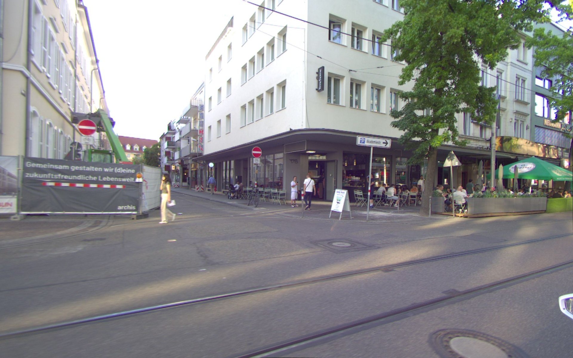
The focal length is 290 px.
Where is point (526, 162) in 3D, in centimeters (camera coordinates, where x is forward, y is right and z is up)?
(1982, 1604, 122)

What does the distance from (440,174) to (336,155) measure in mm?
9723

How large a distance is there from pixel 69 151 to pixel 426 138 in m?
19.0

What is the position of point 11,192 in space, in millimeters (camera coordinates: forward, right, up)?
(9405, -8863, -364)

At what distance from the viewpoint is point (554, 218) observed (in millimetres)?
12978

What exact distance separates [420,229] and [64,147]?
2030 cm

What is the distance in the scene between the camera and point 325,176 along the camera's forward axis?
17.6 meters

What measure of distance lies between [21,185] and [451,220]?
1549 centimetres

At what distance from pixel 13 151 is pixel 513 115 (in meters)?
34.3

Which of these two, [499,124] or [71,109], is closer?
[71,109]

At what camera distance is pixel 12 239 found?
21.8 ft

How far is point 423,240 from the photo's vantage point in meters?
7.50

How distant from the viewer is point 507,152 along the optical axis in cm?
2162

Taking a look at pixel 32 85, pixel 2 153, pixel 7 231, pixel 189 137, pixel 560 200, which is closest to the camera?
pixel 7 231

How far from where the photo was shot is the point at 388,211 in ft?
45.8

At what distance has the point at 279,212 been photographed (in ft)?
42.1

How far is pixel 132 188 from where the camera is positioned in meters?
11.1

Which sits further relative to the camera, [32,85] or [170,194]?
[32,85]

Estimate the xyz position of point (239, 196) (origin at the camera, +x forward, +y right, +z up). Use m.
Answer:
(22.44, -3.75, -1.11)

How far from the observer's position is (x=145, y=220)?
32.3 ft

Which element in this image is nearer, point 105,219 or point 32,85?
point 105,219

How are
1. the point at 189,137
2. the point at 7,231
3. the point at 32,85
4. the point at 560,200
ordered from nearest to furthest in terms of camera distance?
the point at 7,231, the point at 32,85, the point at 560,200, the point at 189,137

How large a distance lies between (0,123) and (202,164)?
2577cm
